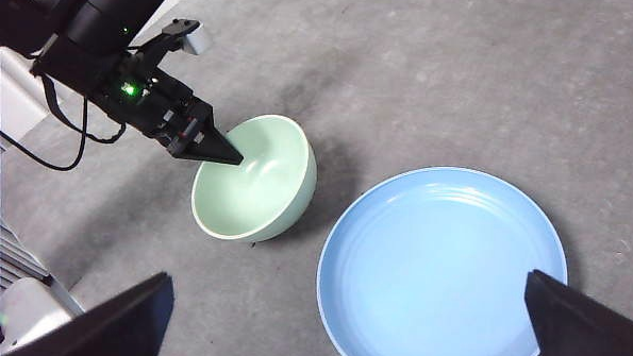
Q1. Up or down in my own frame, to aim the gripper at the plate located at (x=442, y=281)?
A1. Down

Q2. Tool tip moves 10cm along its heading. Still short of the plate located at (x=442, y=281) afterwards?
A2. Yep

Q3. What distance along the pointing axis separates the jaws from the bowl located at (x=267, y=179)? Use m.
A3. 0.376m

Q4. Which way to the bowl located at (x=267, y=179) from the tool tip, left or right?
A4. Left

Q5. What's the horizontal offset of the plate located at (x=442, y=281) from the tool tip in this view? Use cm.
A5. Right: 7.7cm

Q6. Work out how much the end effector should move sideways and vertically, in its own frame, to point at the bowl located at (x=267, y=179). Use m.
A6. Left: 0.088m and down: 0.123m

